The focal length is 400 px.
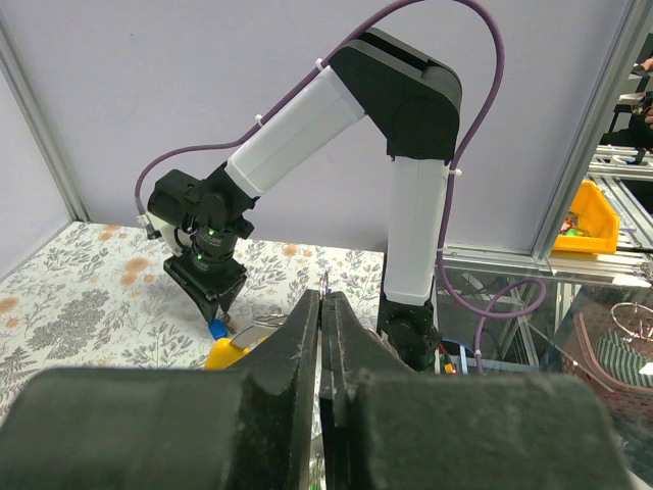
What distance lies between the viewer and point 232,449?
0.033 metres

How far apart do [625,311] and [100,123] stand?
1044 mm

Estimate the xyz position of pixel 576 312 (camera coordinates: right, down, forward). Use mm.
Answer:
(429, 108, 680)

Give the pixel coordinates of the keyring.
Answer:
(324, 284)

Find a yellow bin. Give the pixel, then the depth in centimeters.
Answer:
(590,216), 84.5 centimeters

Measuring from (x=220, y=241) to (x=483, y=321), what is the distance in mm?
437

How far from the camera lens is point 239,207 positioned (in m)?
0.481

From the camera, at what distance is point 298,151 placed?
411 millimetres

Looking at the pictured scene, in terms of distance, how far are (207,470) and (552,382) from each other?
0.094 ft

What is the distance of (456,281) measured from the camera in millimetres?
815

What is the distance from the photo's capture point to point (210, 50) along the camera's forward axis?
2.196 feet

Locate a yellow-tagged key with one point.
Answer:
(229, 353)

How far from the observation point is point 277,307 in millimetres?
685

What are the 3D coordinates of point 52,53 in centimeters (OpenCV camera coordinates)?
(-50.6, -36.0, 71.6)

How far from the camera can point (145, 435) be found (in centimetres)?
3.0

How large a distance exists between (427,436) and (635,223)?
43.71 inches

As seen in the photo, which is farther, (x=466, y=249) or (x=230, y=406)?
(x=466, y=249)

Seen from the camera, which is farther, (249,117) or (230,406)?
(249,117)

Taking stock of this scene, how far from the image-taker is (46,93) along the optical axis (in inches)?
30.19

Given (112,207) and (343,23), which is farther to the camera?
(112,207)
